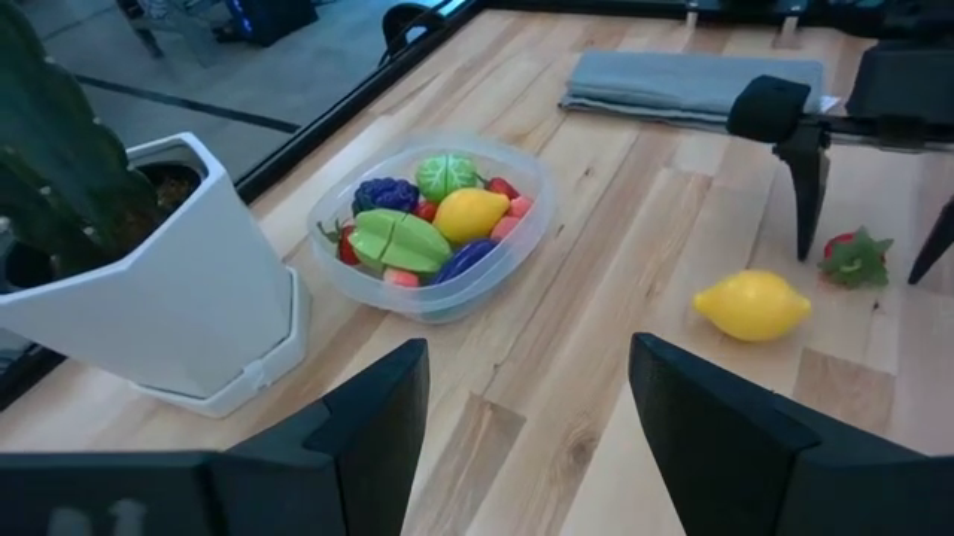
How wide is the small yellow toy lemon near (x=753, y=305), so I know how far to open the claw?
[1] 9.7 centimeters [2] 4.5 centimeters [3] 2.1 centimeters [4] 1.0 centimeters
[2] 4.5 centimeters

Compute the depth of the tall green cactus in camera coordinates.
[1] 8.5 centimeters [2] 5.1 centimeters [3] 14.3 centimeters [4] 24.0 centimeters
[4] 24.0 centimeters

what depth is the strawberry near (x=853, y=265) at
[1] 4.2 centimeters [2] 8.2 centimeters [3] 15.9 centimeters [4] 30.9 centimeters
[4] 30.9 centimeters

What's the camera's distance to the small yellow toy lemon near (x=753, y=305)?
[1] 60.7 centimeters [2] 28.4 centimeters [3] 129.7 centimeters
[2] 28.4 centimeters

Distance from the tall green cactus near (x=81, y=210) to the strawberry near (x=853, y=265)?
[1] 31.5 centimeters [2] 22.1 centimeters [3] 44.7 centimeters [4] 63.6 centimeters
[3] 44.7 centimeters

